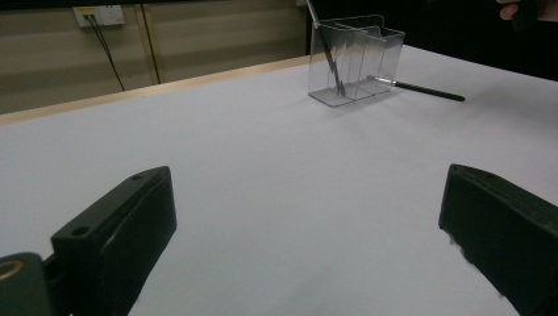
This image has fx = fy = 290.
What distance separates the point at 379,57 from the camera? [metres] Roughly is fine. Answer: 0.38
How far off is the organizer located at 355,59 from whoever took this picture? [metres] Roughly is fine. Answer: 0.36
From this vantage point, how far off is the point at 55,88? [metres] Roughly is fine. Answer: 1.20
